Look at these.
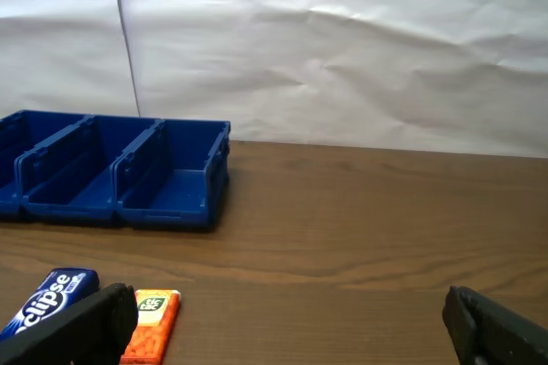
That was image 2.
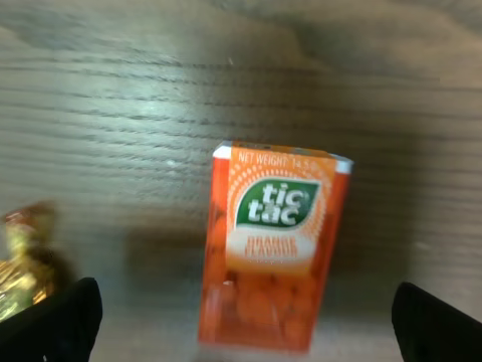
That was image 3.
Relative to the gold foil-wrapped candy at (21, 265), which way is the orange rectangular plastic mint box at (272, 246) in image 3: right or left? Right
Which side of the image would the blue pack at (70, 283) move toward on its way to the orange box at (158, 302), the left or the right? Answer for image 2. Right
